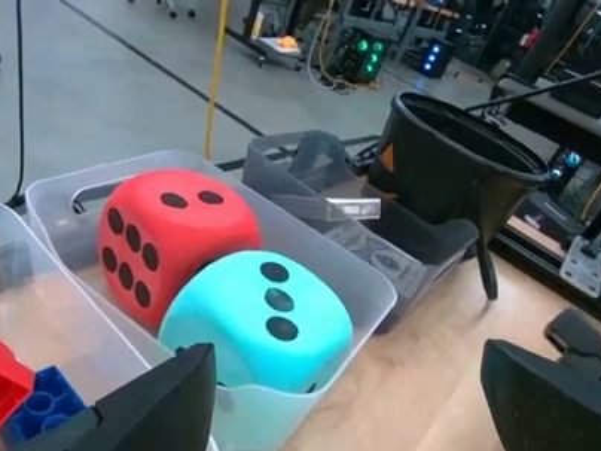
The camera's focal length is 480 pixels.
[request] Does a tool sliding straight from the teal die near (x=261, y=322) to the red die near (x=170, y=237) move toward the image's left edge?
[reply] Yes
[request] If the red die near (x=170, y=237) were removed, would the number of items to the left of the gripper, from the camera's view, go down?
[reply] Yes
